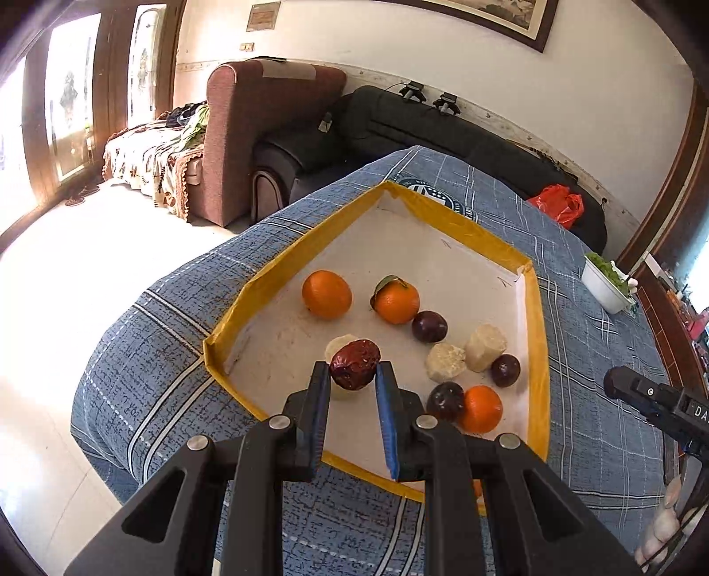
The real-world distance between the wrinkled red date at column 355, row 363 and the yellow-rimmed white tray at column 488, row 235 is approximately 29 centimeters.
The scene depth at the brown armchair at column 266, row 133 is 116 centimeters.
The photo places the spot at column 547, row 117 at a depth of 108 centimeters.
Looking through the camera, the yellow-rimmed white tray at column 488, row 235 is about 32 centimeters away.
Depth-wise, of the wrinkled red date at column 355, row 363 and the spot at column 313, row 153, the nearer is the wrinkled red date at column 355, row 363.
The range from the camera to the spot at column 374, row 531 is 11 centimeters.
